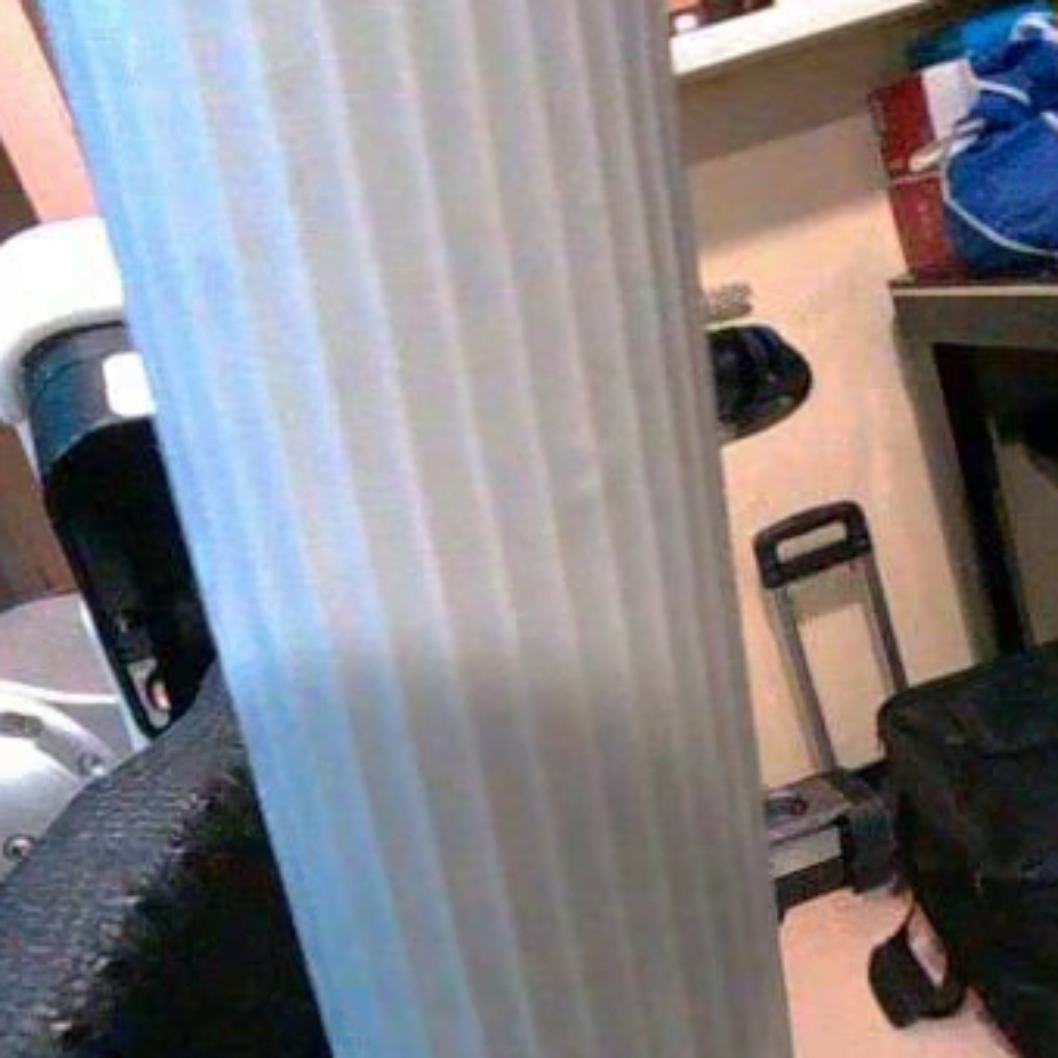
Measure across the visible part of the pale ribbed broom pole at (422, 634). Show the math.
Actual size ~ 3.1 cm
Opposite edges: (224, 660), (731, 596)
Size in the image = sqrt((731 - 224)**2 + (660 - 596)**2) = 511 px
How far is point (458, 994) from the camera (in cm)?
6.4
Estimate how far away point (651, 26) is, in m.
0.072
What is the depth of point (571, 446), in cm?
6.2
